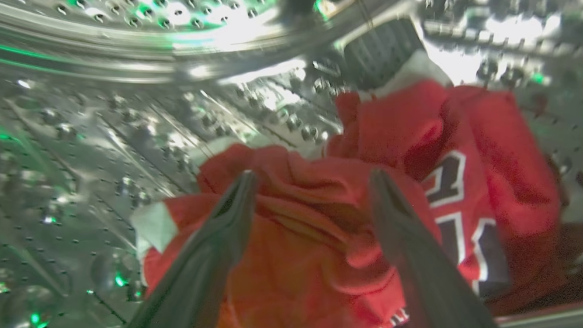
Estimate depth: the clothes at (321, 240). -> ~0.114 meters.
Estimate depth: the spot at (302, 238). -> ~0.117 meters.
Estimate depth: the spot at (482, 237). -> ~0.116 meters.
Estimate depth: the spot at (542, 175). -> ~0.123 meters.
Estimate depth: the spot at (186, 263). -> ~0.075 meters.
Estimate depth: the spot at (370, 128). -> ~0.142 meters.
